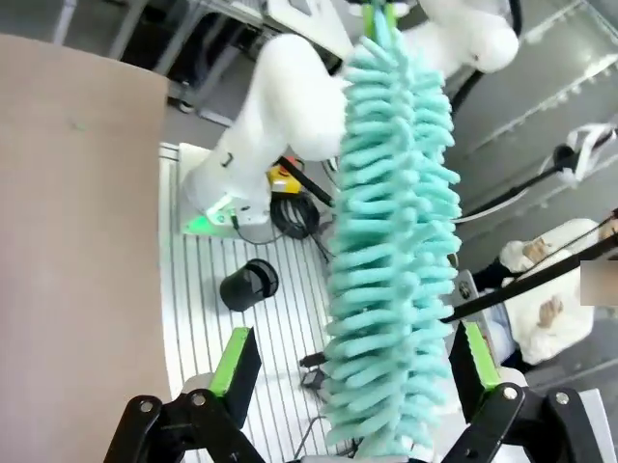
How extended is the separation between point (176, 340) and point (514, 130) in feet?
8.314

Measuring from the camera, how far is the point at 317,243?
2.699 ft

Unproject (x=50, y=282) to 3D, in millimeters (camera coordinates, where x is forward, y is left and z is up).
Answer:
(365, 349, -43)

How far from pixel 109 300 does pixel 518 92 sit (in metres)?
2.759

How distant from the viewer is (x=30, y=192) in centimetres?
37.5

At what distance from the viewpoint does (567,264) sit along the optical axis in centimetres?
32.7

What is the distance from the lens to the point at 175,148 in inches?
25.76

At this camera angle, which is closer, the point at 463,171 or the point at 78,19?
the point at 78,19

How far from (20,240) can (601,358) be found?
110.15 inches

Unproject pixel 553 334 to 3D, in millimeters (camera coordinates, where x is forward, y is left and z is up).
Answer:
(1237, -1029, -367)

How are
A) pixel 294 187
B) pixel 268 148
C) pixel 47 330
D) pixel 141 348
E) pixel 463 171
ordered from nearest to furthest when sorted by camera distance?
pixel 47 330
pixel 141 348
pixel 268 148
pixel 294 187
pixel 463 171

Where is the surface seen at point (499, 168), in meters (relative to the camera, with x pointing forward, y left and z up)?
(2.211, -1.311, 0.580)

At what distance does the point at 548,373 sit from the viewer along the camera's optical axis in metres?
1.910

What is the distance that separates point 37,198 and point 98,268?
143 millimetres

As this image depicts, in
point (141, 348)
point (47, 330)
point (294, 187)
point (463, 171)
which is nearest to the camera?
point (47, 330)

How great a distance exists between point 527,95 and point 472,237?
1169 millimetres

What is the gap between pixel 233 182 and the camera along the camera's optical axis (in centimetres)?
56.0

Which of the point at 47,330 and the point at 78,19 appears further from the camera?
the point at 78,19

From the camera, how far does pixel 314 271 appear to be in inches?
30.47

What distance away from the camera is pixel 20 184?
0.364 meters

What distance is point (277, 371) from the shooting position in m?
0.583

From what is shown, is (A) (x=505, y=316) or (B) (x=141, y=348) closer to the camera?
(B) (x=141, y=348)

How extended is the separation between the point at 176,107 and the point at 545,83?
2473 millimetres
